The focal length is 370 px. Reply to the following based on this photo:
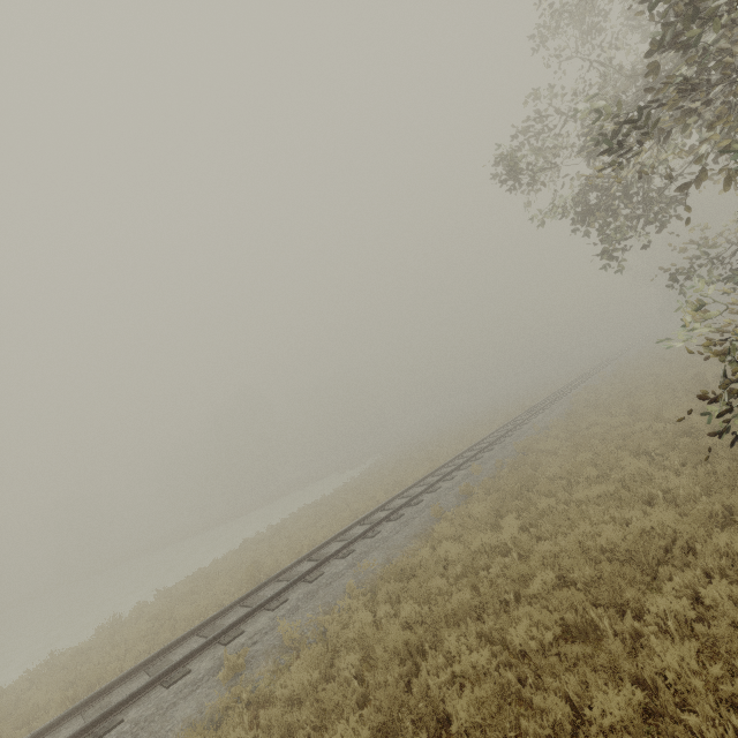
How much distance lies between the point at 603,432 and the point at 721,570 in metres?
9.89

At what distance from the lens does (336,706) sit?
17.8 ft

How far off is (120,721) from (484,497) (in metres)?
10.4

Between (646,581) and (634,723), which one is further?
(646,581)

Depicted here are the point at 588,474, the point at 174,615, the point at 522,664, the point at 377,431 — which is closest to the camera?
the point at 522,664

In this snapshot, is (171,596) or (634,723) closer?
(634,723)

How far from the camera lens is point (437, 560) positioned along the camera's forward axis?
9.12m

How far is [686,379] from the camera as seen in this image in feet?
52.6

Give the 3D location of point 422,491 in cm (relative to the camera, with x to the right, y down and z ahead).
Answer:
(213, 487, 1462)

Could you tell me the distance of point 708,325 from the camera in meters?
5.40

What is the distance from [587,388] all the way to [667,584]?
910 inches

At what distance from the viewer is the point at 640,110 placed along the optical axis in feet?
14.9

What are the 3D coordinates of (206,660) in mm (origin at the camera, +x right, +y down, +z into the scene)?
(-3490, 6272, 7949)

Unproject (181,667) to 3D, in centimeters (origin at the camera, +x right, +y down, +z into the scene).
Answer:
(-404, 643, 796)

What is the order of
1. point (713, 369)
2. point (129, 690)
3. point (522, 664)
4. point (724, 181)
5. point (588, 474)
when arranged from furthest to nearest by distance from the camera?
point (713, 369) → point (588, 474) → point (129, 690) → point (724, 181) → point (522, 664)

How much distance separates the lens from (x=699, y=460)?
834cm

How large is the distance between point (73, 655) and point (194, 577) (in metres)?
5.59

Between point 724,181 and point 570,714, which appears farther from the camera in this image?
point 724,181
